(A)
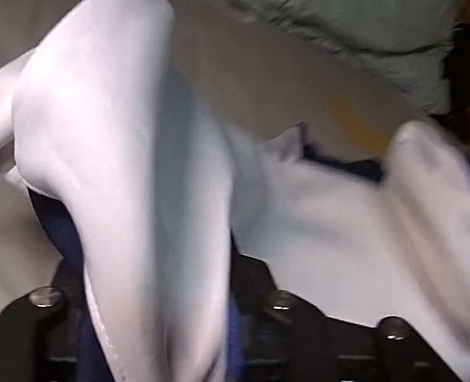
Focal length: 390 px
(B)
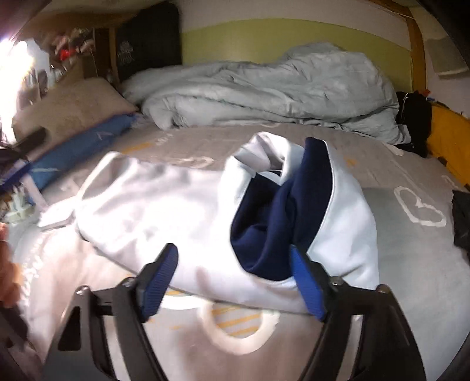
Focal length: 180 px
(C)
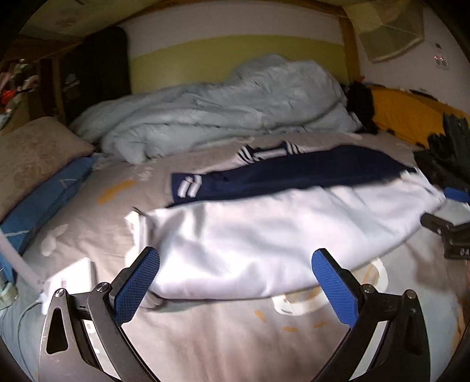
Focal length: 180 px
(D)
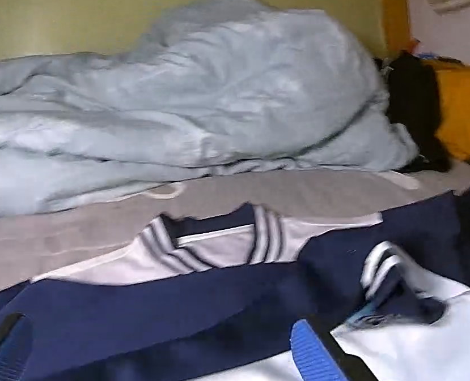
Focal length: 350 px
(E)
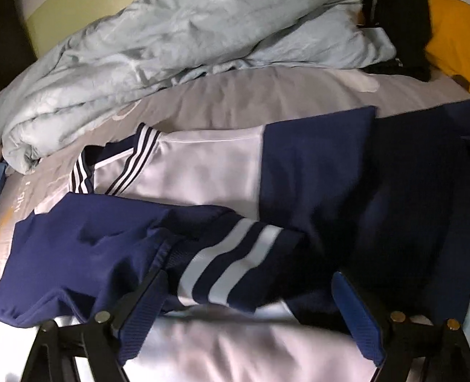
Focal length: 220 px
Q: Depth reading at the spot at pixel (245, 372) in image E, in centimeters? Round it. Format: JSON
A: {"answer_cm": 8}
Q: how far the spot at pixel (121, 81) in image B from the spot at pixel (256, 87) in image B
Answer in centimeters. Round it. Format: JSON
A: {"answer_cm": 101}
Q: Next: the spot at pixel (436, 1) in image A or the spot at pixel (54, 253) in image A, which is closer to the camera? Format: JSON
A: {"answer": "spot at pixel (54, 253) in image A"}
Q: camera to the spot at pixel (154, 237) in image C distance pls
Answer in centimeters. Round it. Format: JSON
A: {"answer_cm": 19}
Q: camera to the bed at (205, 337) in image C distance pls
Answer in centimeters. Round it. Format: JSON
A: {"answer_cm": 13}
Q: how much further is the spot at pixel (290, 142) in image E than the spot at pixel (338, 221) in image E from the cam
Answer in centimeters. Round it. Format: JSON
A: {"answer_cm": 5}
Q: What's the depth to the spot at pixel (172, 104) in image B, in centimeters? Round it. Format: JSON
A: {"answer_cm": 61}
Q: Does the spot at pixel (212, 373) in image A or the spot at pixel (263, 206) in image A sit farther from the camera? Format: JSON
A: {"answer": "spot at pixel (263, 206) in image A"}
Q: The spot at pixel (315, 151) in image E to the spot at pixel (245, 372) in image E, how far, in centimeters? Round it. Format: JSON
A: {"answer_cm": 15}
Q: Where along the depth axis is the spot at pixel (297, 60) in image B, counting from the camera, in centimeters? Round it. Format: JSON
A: {"answer_cm": 50}
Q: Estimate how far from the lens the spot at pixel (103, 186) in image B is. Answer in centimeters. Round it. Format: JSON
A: {"answer_cm": 23}
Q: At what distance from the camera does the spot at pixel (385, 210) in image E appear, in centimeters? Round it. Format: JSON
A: {"answer_cm": 13}
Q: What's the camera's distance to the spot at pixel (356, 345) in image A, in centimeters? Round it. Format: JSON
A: {"answer_cm": 8}
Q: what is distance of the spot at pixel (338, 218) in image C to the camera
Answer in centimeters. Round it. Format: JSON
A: {"answer_cm": 21}
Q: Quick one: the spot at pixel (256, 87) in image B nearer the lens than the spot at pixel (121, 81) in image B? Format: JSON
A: {"answer": true}
